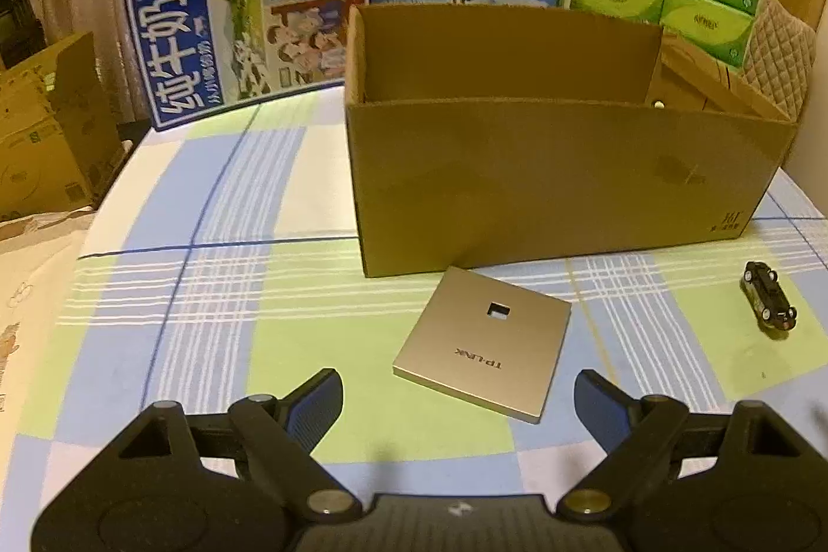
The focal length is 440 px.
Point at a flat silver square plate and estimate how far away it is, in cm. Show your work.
Pixel: (483, 351)
Opposite edges: (418, 319), (556, 365)
Apparent size = √((556 − 418)² + (365 − 319)²) = 145 px
Real size ≈ 8.6 cm
Depth = focal length × real size ÷ apparent size = 440 × 8.6 ÷ 145 = 26.1 cm
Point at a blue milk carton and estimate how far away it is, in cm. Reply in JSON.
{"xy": [247, 14], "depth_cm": 37.3}
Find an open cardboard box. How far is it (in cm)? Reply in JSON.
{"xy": [553, 185], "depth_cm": 25.9}
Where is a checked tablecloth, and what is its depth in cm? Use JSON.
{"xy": [234, 272], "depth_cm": 28.8}
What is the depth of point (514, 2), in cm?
44.9
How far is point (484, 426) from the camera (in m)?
0.224
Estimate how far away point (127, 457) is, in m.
0.063
